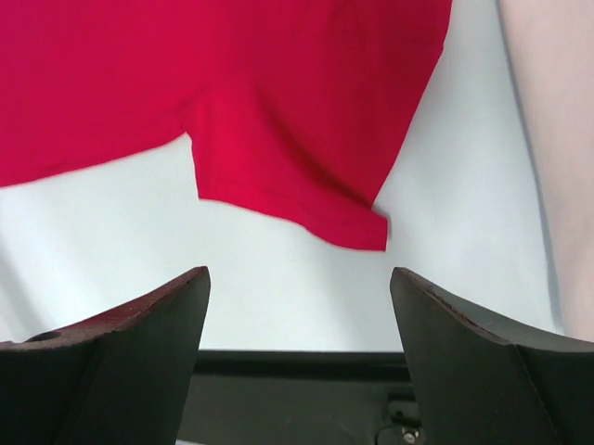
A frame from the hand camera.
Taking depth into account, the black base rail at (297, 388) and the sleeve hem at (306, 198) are 21.0 centimeters apart.
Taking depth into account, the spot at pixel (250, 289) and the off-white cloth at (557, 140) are 28.7 centimeters apart.
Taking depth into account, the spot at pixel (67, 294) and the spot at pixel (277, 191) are 39.2 centimeters apart.
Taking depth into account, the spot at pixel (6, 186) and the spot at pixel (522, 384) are 59.9 centimeters apart.
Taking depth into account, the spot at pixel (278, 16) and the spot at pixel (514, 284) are 26.2 centimeters apart.
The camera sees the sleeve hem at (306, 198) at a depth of 29.1 centimeters.
